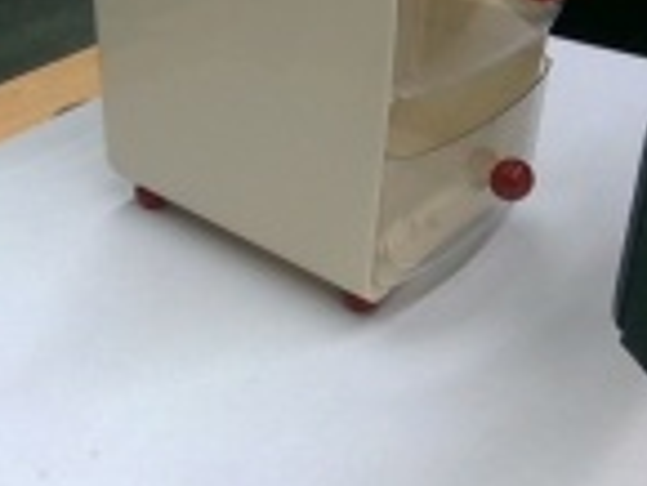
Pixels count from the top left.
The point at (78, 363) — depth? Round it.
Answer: approximately 37 cm
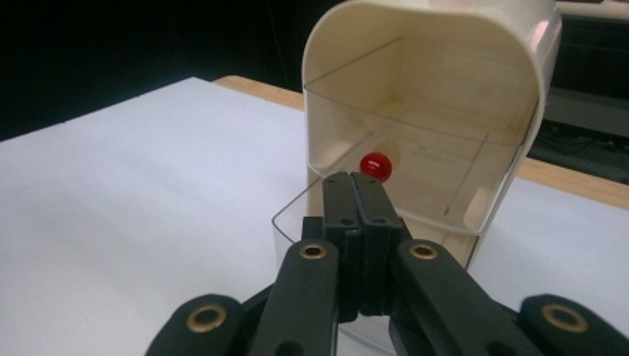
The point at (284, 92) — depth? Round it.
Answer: approximately 65 cm
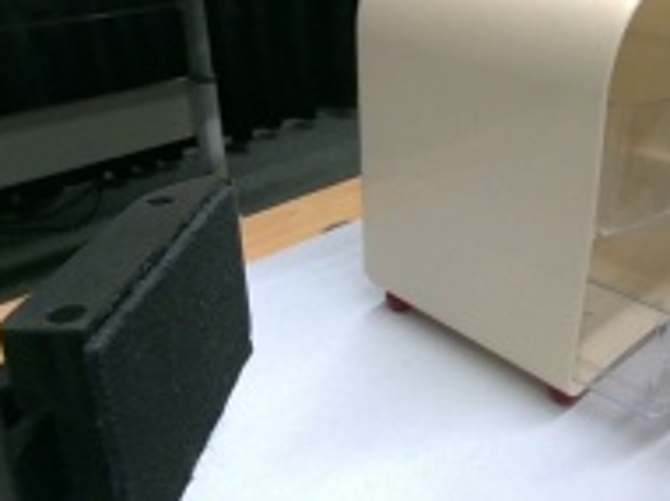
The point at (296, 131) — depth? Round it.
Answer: approximately 264 cm
